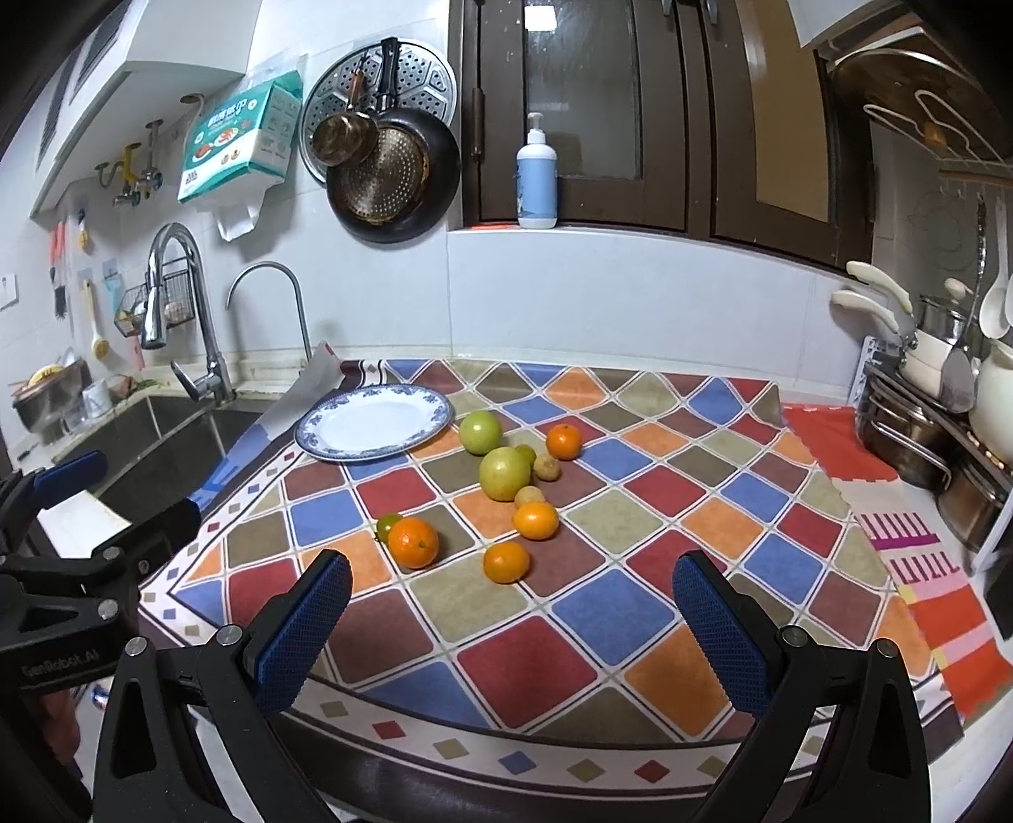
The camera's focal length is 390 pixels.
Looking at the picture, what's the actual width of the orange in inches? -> 1.5 inches.
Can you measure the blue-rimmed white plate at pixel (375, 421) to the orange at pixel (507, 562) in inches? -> 12.7 inches.
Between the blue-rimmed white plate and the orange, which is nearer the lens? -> The orange.
